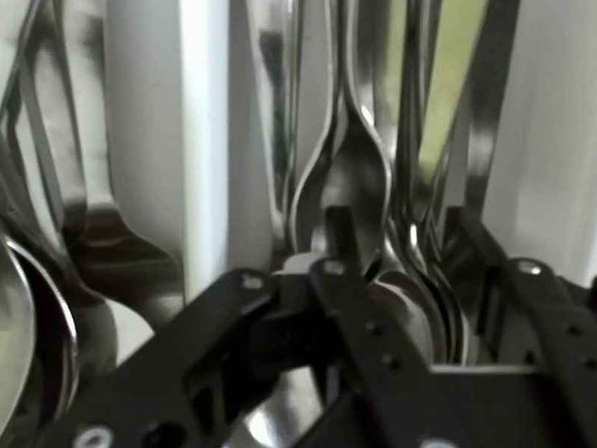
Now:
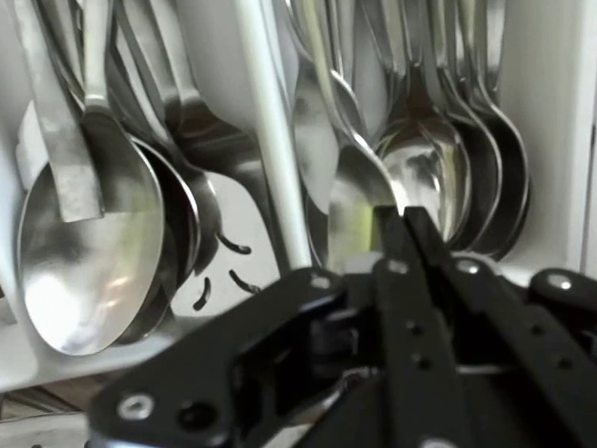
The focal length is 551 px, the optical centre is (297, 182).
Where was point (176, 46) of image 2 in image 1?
[94, 137]
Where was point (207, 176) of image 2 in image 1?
[108, 305]
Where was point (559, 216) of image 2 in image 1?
hidden
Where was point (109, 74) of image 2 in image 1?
out of view
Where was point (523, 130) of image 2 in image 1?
hidden
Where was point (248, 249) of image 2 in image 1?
hidden
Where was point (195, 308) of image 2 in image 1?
out of view
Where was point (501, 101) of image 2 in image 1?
hidden
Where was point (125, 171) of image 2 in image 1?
out of view
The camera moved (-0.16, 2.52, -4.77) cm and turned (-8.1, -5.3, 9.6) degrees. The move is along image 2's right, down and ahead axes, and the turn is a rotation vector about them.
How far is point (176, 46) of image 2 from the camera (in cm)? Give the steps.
Same point in image 1: (94, 137)
Lens distortion: small
With the camera's turn undone = (94, 137) rotated by (8.1, 5.3, -9.6) degrees = (136, 90)
Parallax in y = 90 - 46 = 44 px
Pixels from centre = 90 - 182 = -92 px
Depth = (focal length * move down - pixels from centre * move ahead) / parallax = (551 * 2.52 - (-92) * (-4.77)) / 44 = (1388.52 - 438.84) / 44 = 949.68 / 44 = 21.6 cm
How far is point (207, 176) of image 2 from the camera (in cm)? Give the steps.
Same point in image 1: (108, 305)
Lens distortion: small
With the camera's turn undone = (108, 305) rotated by (8.1, 5.3, -9.6) degrees = (182, 247)
Parallax in y = 247 - 176 = 71 px
Pixels from centre = 247 - 182 = 65 px
Depth = (focal length * move down - pixels from centre * move ahead) / parallax = (551 * 2.52 - 65 * (-4.77)) / 71 = (1388.52 - (-310.05)) / 71 = 1698.57 / 71 = 23.9 cm
